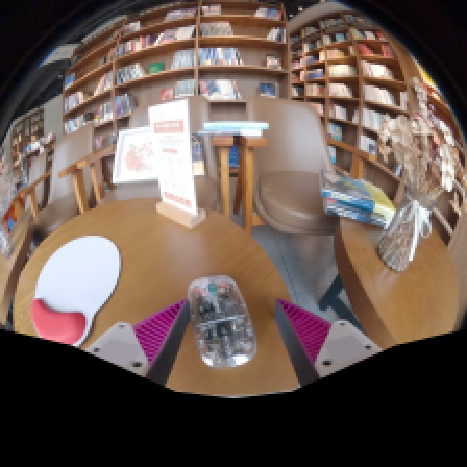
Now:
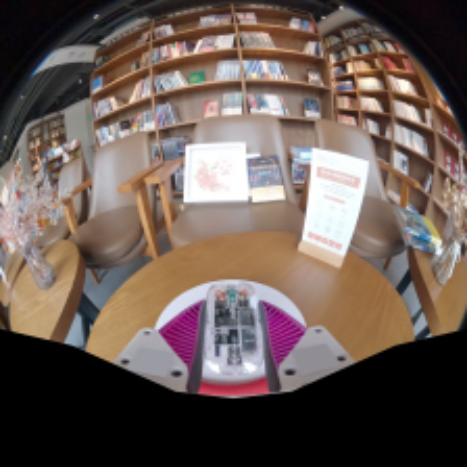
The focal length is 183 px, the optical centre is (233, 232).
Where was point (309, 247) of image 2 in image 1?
[165, 207]
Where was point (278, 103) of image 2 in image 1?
[230, 88]
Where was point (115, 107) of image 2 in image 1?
[81, 101]
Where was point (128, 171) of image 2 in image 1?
[76, 160]
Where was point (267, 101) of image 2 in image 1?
[219, 86]
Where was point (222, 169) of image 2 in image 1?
[147, 151]
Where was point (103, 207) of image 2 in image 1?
[58, 193]
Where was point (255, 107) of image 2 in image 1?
[207, 93]
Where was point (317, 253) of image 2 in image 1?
[172, 213]
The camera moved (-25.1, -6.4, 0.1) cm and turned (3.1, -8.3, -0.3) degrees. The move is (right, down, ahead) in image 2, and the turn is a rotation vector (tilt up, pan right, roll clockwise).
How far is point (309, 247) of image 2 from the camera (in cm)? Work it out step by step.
In image 1: (165, 207)
Lens distortion: too large to triangulate
Depth ≈ 37.4 cm
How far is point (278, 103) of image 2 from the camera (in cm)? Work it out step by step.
In image 1: (230, 88)
Lens distortion: too large to triangulate
Depth ≈ 136.2 cm
